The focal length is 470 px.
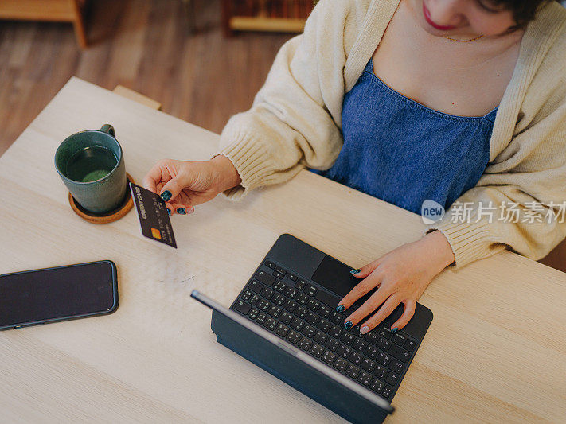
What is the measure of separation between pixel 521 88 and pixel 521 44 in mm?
67

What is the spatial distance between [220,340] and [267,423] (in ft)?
0.46

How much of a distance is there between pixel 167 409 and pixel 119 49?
172 centimetres

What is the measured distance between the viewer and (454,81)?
786 millimetres

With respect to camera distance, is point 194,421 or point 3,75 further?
point 3,75

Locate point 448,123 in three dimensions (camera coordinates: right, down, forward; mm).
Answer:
(285, -152, 808)

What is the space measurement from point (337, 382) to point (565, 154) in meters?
0.52

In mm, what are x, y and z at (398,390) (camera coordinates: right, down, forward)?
(178, 276, 724)

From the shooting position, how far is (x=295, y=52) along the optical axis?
2.88 ft

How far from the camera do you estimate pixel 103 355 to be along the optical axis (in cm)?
73

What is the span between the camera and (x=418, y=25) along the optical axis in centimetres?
76

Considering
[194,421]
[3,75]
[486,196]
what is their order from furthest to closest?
[3,75] > [486,196] > [194,421]

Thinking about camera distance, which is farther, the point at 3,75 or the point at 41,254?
the point at 3,75

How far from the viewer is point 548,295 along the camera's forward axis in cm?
80

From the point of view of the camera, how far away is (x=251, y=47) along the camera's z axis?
2.05 metres

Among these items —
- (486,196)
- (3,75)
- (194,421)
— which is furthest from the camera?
(3,75)

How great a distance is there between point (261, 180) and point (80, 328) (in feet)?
1.27

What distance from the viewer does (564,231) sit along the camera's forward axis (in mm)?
844

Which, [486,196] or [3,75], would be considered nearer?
[486,196]

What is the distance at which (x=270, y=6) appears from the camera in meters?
2.05

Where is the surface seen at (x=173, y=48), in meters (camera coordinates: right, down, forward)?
(-0.47, -0.70, 2.02)

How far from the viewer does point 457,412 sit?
0.71 metres

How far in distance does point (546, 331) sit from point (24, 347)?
0.83 m
